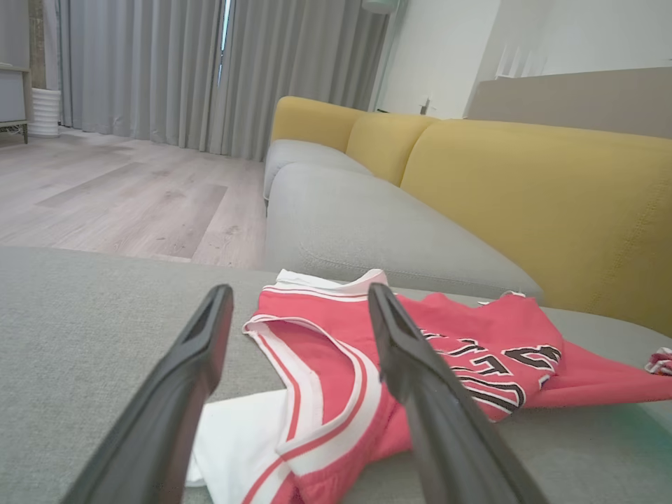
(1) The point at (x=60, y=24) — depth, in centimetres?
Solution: 273.5 cm
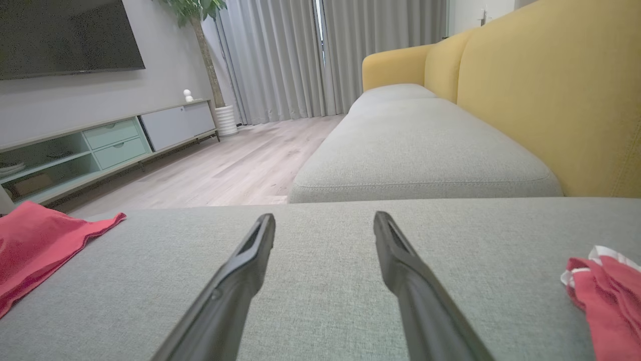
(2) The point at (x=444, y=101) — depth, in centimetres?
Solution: 116.8 cm
